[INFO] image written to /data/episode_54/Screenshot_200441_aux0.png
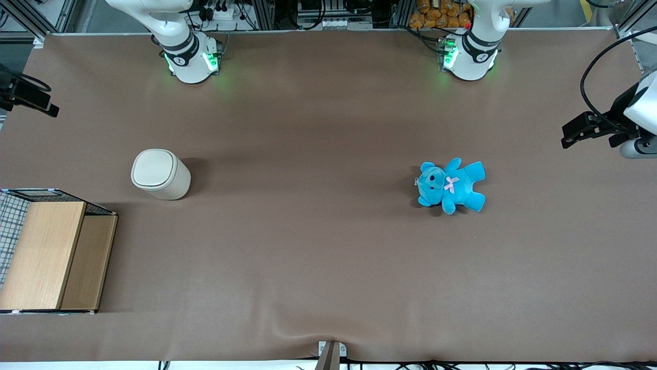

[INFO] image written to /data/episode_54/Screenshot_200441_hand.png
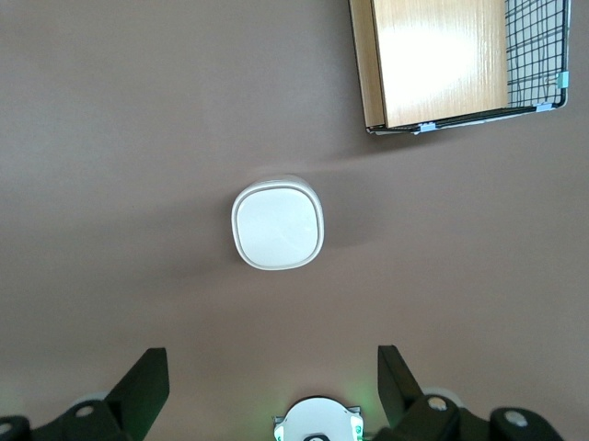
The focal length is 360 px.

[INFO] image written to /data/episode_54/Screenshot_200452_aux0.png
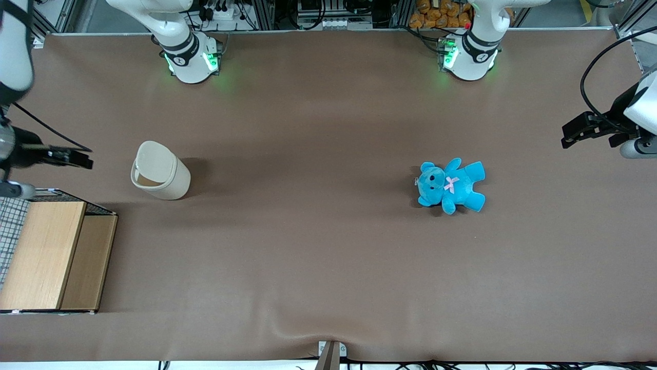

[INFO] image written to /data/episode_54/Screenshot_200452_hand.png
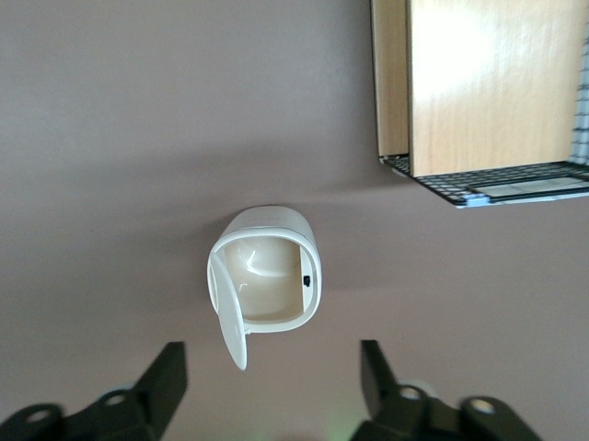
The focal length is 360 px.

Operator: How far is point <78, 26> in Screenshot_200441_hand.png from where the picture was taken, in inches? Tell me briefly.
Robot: About 22.8 inches.
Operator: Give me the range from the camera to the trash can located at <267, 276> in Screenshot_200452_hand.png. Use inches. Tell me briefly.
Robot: Estimated at 21.5 inches.
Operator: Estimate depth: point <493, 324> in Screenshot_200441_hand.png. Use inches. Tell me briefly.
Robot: That's 27.8 inches.
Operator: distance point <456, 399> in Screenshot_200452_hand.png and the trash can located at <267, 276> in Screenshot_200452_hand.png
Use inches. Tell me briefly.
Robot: About 16.7 inches, straight-line.
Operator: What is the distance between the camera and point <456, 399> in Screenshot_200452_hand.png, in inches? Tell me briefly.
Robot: 25.2 inches, roughly.
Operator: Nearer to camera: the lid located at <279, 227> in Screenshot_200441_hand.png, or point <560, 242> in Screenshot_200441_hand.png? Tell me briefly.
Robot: That's the lid located at <279, 227> in Screenshot_200441_hand.png.
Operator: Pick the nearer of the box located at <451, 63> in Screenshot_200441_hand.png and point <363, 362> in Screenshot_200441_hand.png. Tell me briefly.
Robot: That would be the box located at <451, 63> in Screenshot_200441_hand.png.
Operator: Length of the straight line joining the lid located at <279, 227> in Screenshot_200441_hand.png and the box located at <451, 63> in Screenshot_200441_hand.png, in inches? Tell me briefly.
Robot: I'd say 12.2 inches.
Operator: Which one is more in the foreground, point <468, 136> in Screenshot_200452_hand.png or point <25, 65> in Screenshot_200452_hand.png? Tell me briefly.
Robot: Point <468, 136> in Screenshot_200452_hand.png is in front.
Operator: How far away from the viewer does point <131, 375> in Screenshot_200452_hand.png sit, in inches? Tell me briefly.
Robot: Roughly 24.3 inches.
